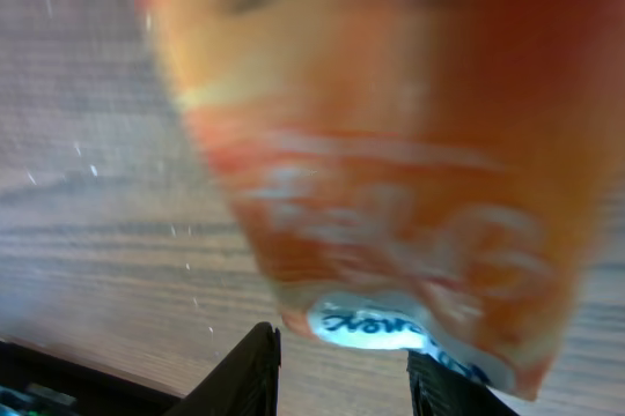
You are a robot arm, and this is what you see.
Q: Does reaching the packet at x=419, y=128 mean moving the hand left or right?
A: right
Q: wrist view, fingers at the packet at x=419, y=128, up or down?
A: up
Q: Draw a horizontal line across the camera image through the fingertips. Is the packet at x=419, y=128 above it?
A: yes
